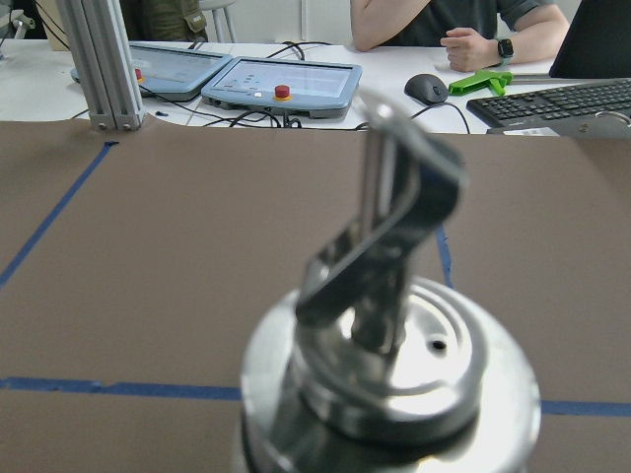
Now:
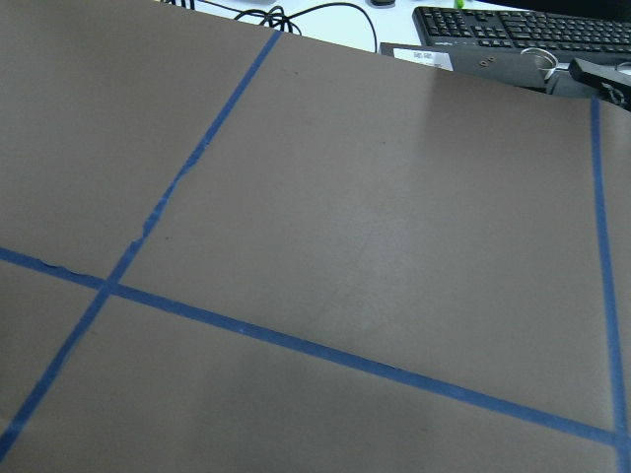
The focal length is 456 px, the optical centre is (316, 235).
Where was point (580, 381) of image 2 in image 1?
out of view
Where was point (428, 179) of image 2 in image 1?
out of view
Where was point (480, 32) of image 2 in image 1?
[537, 109]
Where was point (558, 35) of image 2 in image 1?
[598, 101]
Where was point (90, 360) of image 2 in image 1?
out of view
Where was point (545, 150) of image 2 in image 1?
out of view
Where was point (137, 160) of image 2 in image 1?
hidden
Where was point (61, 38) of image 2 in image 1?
[230, 175]
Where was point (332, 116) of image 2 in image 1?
[528, 192]
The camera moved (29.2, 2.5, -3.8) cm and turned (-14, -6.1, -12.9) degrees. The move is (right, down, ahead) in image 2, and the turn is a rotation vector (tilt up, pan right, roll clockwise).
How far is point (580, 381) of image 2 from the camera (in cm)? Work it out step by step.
In image 1: out of view, so can't triangulate
Depth ≈ 35.1 cm
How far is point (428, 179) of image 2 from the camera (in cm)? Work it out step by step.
In image 1: out of view, so can't triangulate
Depth ≈ 46.1 cm
